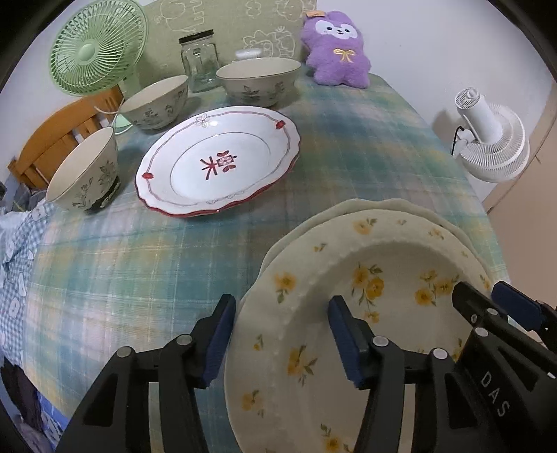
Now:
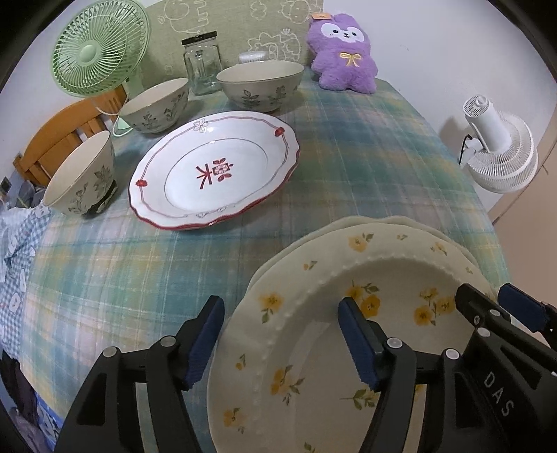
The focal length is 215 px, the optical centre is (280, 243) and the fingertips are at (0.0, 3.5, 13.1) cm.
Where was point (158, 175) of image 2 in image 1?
[163, 168]
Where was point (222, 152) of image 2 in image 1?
[225, 145]
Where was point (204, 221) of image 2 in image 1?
[214, 207]
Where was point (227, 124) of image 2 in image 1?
[229, 119]
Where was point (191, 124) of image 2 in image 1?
[193, 119]
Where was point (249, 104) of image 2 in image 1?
[249, 99]
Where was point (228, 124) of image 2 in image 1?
[230, 118]
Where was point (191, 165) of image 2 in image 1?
[195, 158]
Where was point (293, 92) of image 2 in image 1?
[291, 87]
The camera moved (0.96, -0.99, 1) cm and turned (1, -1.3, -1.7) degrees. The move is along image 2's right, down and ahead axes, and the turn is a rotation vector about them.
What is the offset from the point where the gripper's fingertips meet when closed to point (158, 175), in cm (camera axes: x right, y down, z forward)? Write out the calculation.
Same point in image 1: (163, 168)
Lens distortion: too large to triangulate
Estimated depth ≈ 20.1 cm
Right of the camera ≈ -13.5 cm
Down from the camera ≈ -7.6 cm
From the fingertips = (right, down, depth) - fingertips = (-13.5, -7.6, 20.1) - (0.0, 3.5, 13.1) = (-13.5, -11.1, 7.0) cm
Would closing now pinch that exact spot? no
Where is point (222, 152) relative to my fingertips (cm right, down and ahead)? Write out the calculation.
Same point in image 1: (225, 145)
Lens distortion: significant, but it mostly cancels in the depth
Without the rotation = (225, 145) rotated by (-1, 1.3, 1.7) degrees = (233, 149)
Shift in x = 233 - 222 = 11 px
Pixels from centre = 233 - 280 = -47 px
Depth = (focal length * move right - pixels from centre * move ahead) / shift = (215 * 0.96 - (-47) * 1) / 11 = (206.4 - (-47)) / 11 = 253.4 / 11 = 23.0 cm
Right of the camera ≈ -6.8 cm
Down from the camera ≈ -10.7 cm
From the fingertips = (right, down, depth) - fingertips = (-6.8, -10.7, 23.0) - (0.0, 3.5, 13.1) = (-6.8, -14.2, 9.9) cm
Would closing now pinch that exact spot? no
